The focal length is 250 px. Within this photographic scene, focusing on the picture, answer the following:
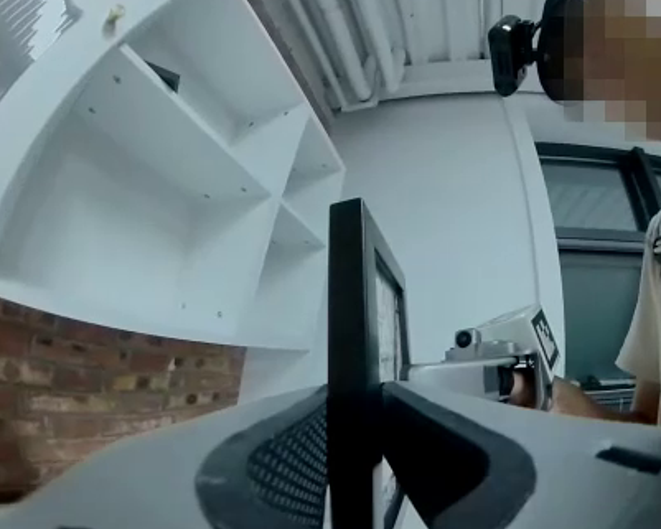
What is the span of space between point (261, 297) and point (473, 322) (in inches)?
30.67

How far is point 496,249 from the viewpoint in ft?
2.915

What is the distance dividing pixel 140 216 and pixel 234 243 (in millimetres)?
228

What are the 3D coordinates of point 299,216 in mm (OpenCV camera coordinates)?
(-81, -123, 636)

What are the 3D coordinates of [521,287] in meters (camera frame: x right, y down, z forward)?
(0.735, 0.091, 0.802)

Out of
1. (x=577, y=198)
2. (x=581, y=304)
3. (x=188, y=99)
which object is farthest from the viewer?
(x=577, y=198)

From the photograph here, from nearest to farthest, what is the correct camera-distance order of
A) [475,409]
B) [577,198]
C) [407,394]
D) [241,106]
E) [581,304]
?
[475,409], [407,394], [241,106], [581,304], [577,198]

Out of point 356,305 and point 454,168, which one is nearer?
point 356,305

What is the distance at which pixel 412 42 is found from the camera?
1.139 m

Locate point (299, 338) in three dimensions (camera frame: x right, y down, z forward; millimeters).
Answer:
(-94, 219, 720)

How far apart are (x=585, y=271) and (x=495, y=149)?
0.818 m

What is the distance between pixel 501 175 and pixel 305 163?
35.32 inches

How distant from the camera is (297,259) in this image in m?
0.810

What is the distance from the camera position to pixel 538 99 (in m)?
0.982

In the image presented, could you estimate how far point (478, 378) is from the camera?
138 millimetres

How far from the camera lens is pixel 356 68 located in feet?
3.354

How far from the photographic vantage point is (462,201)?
3.324 feet

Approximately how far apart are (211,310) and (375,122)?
141.6 cm

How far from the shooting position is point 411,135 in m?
1.253

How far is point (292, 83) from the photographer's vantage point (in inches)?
22.73

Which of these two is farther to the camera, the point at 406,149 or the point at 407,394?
the point at 406,149

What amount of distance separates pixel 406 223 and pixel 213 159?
86.5 centimetres

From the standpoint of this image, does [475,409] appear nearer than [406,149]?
Yes
